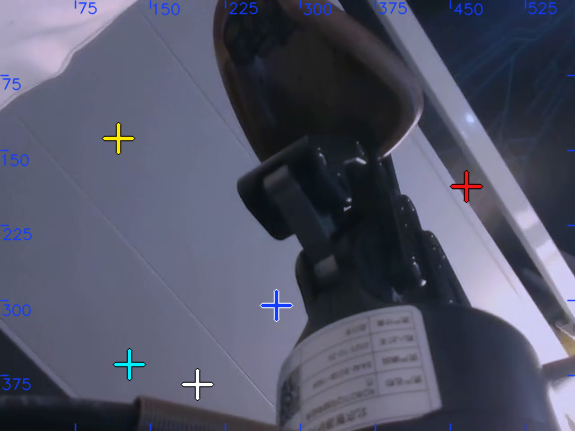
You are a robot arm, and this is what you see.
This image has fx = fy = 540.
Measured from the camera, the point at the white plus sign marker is 5.2 feet away.
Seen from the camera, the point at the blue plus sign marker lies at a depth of 5.1 feet.
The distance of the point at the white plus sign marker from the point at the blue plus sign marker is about 1.1 feet.
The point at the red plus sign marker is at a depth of 6.5 feet.
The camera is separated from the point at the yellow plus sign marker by 4.5 feet.
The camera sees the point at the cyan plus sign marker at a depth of 5.1 feet.
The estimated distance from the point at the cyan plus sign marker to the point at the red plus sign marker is 4.2 feet.
